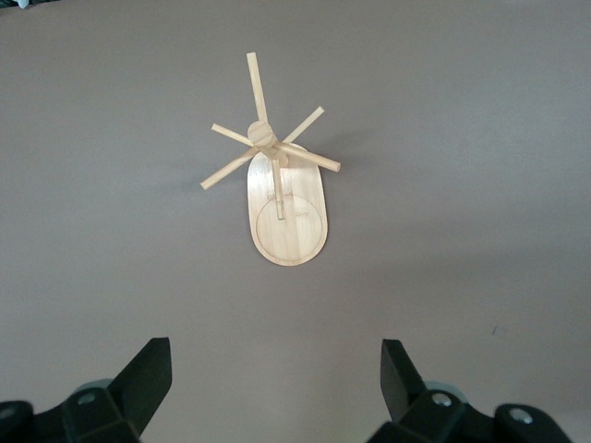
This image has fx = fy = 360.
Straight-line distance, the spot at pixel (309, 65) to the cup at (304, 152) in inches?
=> I can't tell, because I don't see any cup.
Compute the depth of the spot at pixel (410, 172) in camera coordinates. Report lengths in inches.
=> It's roughly 25.2 inches from the lens.
Give me the range from the camera to the table at (275, 368). Report lengths in inches.
=> Roughly 26.6 inches.
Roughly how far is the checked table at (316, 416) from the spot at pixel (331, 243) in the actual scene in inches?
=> I can't spot any checked table.
How far apart, point to point, are the spot at pixel (30, 314) and the spot at pixel (471, 116) in inches?
=> Approximately 35.4 inches.
